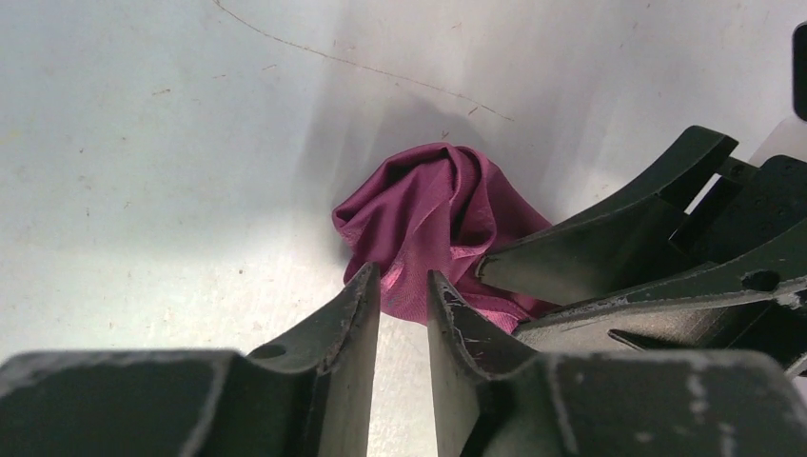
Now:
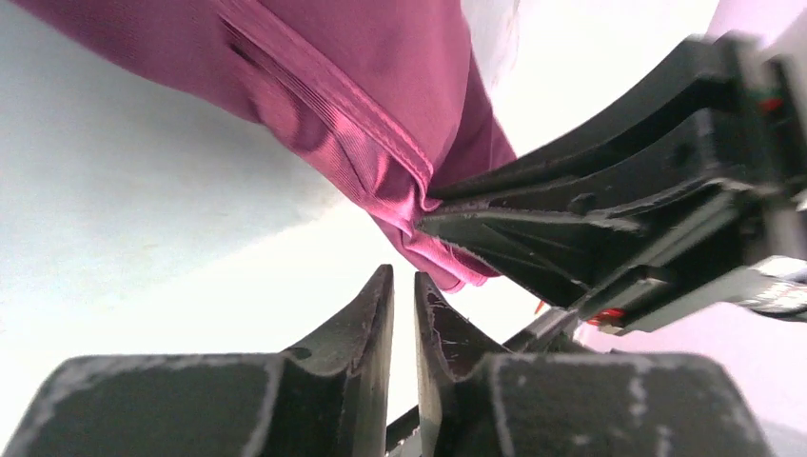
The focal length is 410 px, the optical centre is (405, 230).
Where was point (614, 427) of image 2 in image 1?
on the gripper
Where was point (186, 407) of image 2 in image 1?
on the gripper
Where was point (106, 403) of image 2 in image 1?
on the gripper
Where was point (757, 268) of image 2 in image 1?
out of view
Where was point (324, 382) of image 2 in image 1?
on the gripper
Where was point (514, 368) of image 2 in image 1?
on the gripper
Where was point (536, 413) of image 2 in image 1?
on the gripper
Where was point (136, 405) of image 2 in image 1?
on the gripper
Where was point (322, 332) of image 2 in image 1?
on the gripper
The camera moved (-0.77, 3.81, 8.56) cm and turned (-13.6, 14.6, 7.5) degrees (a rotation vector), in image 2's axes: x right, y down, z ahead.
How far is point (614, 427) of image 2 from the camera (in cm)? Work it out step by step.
Match in image 1: it moves with the camera, so can't triangulate
Estimated depth ≈ 3.0 cm
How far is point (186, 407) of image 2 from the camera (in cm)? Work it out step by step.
Match in image 1: it moves with the camera, so can't triangulate
Estimated depth ≈ 3.1 cm
